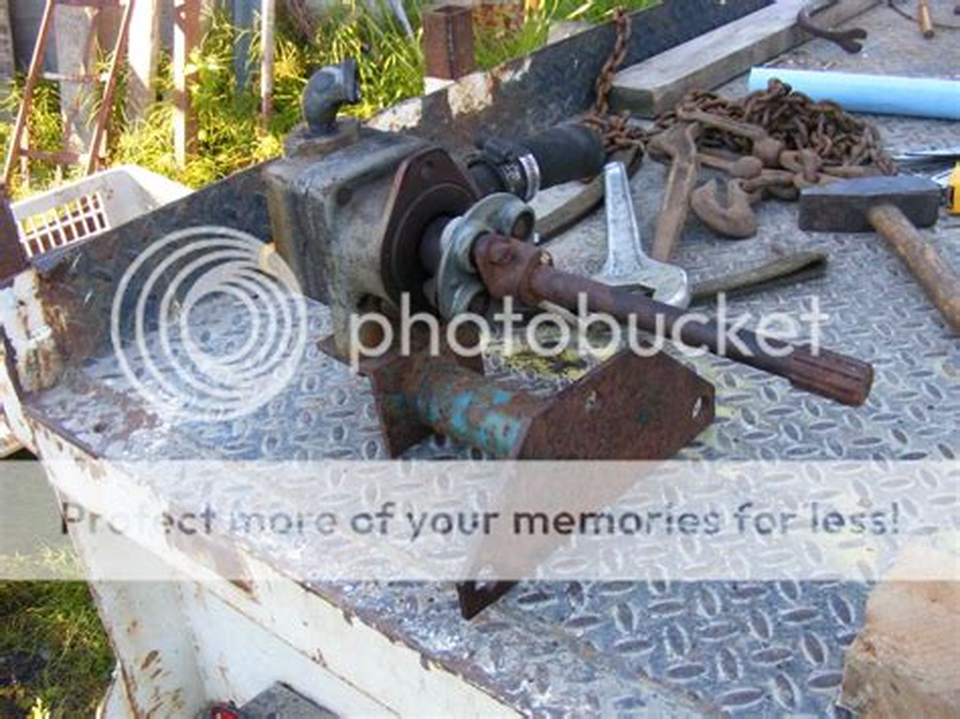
Between the rusty chain seen at (748, 110) and the rusted steel bracket, the nearer to the camera turns out to be the rusted steel bracket.
When the rusty machine part seen at (476, 264) and the sledgehammer head are compared by distance to the camera, the closer is the rusty machine part.
The z-distance from the camera to the metal shaft is 1.1 meters.
